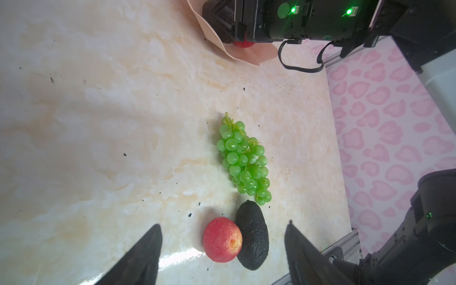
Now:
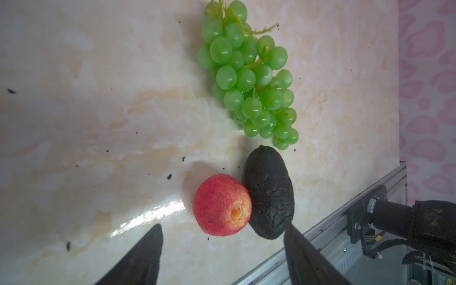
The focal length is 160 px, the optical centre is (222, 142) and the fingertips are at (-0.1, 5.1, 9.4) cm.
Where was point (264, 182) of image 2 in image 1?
[250, 225]
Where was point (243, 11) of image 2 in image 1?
[242, 126]
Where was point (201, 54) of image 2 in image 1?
[219, 143]
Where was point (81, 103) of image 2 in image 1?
[153, 163]
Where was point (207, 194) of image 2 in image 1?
[215, 228]
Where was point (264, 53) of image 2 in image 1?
[252, 146]
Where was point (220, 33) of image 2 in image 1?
[231, 136]
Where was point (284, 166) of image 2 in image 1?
[262, 215]
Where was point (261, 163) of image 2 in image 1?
[248, 212]
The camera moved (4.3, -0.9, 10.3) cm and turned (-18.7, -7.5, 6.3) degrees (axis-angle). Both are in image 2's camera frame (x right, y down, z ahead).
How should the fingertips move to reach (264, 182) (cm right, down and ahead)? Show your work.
Match in image 1: (250, 225)
Lens distortion: small, but non-square pixels can throw off triangulation
Depth ≈ 16.2 cm
Right of the camera ≈ 4.3 cm
Down from the camera ≈ 3.8 cm
Offset = (right, down, depth) - fingertips = (4.3, 3.8, 16.2) - (-0.1, 5.1, 9.4) = (4.4, -1.3, 6.8) cm
If I closed now, would that point be between the fingertips? no
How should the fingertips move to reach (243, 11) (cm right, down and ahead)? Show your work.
Match in image 1: (242, 126)
Lens distortion: small, but non-square pixels can throw off triangulation
Depth ≈ 13.6 cm
Right of the camera ≈ 1.8 cm
Down from the camera ≈ -10.4 cm
Offset = (right, down, depth) - fingertips = (1.8, -10.4, 13.6) - (-0.1, 5.1, 9.4) = (1.9, -15.5, 4.2) cm
If I closed now, would that point be between the fingertips? no
